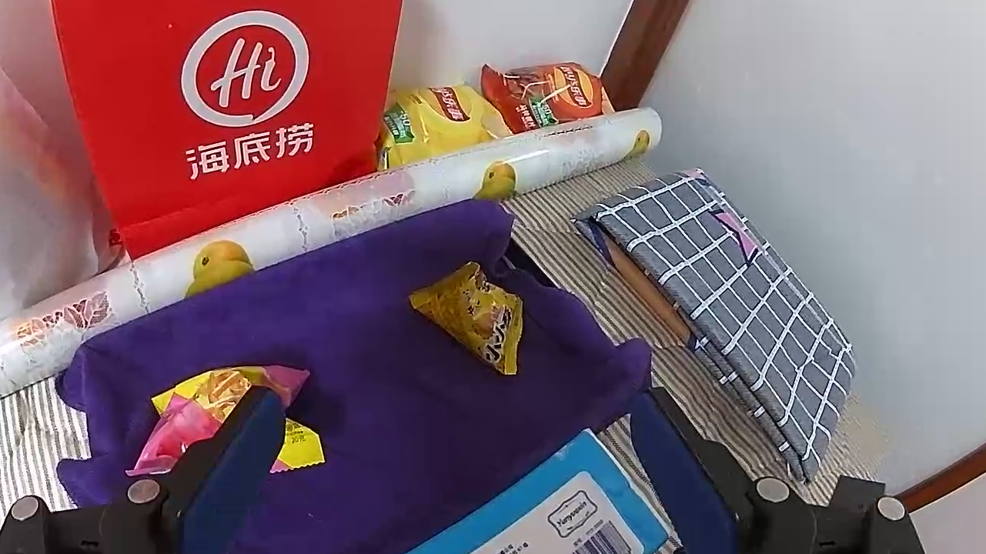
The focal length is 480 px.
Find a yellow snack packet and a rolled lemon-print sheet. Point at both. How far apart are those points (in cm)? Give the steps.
Yellow snack packet: at (476, 318), depth ≈ 31.9 cm
Rolled lemon-print sheet: at (314, 221), depth ≈ 32.4 cm
Gap across the image ≈ 13.1 cm
Depth gap = 32.4 − 31.9 = 0.5 cm
Straight-line distance = √(gap across the image² + depth gap²) = √(13.1² + 0.5²) = 13.1 cm
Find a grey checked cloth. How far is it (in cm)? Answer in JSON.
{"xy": [737, 298], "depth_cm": 42.2}
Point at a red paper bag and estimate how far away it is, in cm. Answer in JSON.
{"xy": [229, 52], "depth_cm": 23.9}
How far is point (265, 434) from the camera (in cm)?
9.6
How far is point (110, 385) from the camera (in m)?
0.229
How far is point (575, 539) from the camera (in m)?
0.213
